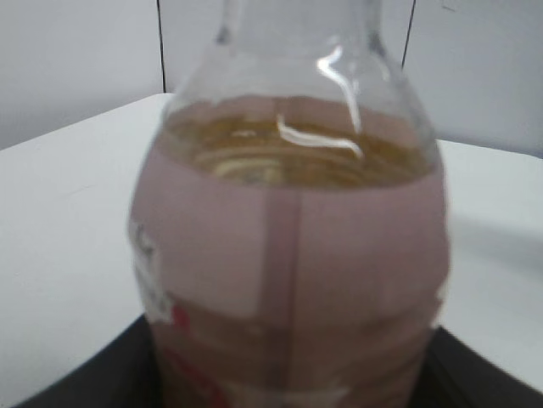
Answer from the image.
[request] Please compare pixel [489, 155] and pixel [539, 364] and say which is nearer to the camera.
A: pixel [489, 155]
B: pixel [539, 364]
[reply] B: pixel [539, 364]
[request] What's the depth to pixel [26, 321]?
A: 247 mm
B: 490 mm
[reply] A: 247 mm
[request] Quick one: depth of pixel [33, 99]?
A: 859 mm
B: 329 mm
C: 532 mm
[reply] C: 532 mm
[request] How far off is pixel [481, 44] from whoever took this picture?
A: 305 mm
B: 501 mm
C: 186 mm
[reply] B: 501 mm
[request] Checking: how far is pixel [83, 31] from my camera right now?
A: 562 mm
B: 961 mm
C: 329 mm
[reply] A: 562 mm
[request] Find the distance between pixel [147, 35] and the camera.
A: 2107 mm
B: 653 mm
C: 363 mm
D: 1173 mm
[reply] B: 653 mm
